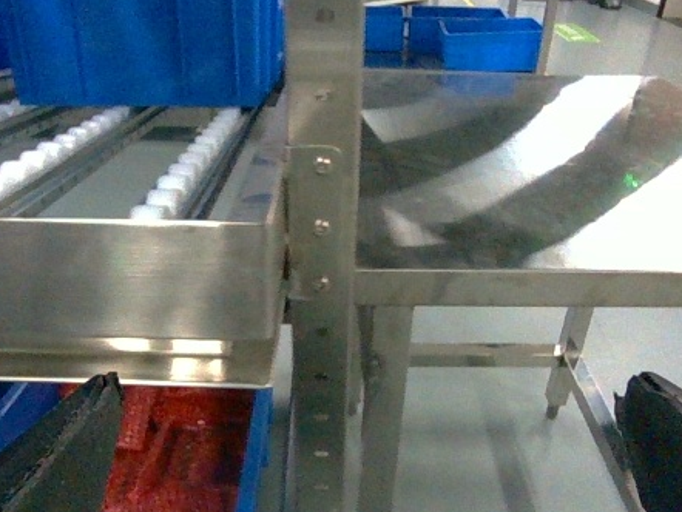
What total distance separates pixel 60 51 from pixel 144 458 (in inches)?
20.77

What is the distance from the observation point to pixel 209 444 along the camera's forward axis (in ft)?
2.847

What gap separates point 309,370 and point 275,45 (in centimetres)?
47.4

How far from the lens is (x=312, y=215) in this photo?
43.7 centimetres

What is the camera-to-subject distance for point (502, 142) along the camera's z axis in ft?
2.557

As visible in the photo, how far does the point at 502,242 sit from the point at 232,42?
395 millimetres

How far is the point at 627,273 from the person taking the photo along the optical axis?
0.525 m

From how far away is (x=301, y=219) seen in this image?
0.437m

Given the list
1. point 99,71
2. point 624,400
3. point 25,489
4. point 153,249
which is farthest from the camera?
point 99,71

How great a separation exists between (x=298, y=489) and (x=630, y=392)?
1.836 feet

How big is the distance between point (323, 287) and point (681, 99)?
74.0 centimetres

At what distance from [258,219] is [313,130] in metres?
0.119

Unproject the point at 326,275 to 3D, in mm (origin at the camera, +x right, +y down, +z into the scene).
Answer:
(-12, 15, 468)

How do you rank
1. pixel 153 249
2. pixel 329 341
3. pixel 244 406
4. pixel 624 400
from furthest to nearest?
pixel 244 406, pixel 329 341, pixel 153 249, pixel 624 400

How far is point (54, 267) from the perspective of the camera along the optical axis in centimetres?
30.8

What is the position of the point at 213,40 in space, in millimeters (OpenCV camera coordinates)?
(-150, -253, 718)

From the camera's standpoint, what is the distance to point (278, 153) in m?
0.426

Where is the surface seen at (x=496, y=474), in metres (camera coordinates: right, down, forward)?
(0.321, 0.456, 1.307)

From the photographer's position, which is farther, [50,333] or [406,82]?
[406,82]

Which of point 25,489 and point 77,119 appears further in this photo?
point 77,119

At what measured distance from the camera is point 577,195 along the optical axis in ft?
2.143

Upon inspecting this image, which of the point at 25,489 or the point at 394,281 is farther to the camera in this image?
the point at 394,281

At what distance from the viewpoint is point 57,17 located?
71.2cm
